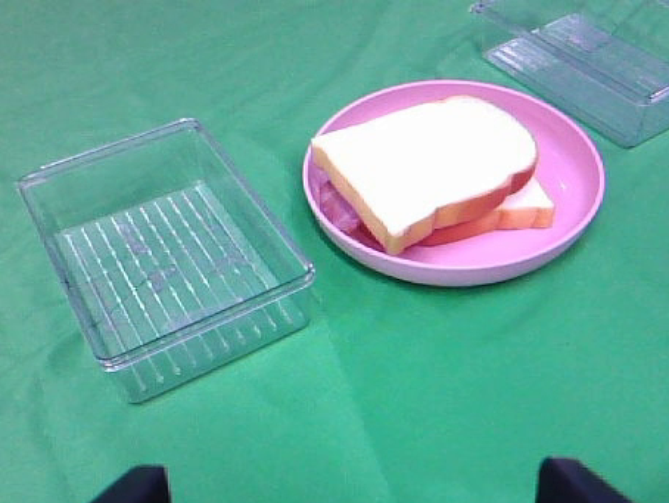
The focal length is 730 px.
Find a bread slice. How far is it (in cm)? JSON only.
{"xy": [422, 168], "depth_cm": 48.6}
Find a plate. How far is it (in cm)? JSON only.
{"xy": [569, 170], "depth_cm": 53.2}
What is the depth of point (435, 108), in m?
0.532
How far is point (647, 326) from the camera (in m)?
0.456
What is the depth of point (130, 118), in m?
0.619
